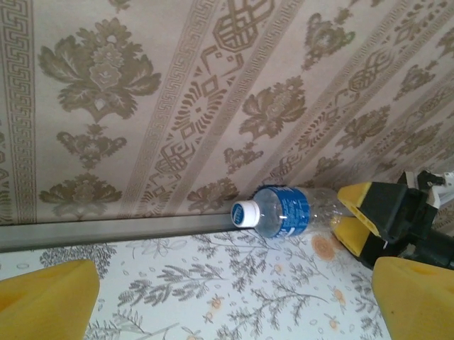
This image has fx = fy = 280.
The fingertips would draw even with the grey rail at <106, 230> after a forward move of 0.16 m.
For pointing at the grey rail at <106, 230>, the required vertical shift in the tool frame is down.
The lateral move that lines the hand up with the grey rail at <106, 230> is 0.13 m to the left.
